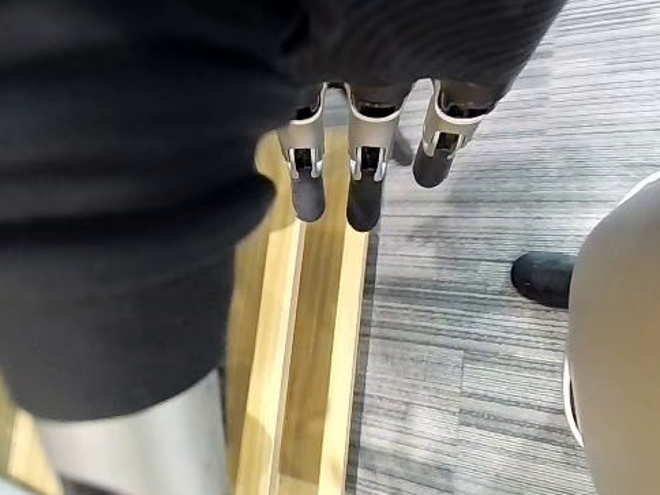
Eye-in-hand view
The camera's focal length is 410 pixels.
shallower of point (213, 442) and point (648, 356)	point (213, 442)
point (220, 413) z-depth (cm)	7
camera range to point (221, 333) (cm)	6
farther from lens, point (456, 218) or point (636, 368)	point (456, 218)
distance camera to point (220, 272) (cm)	6
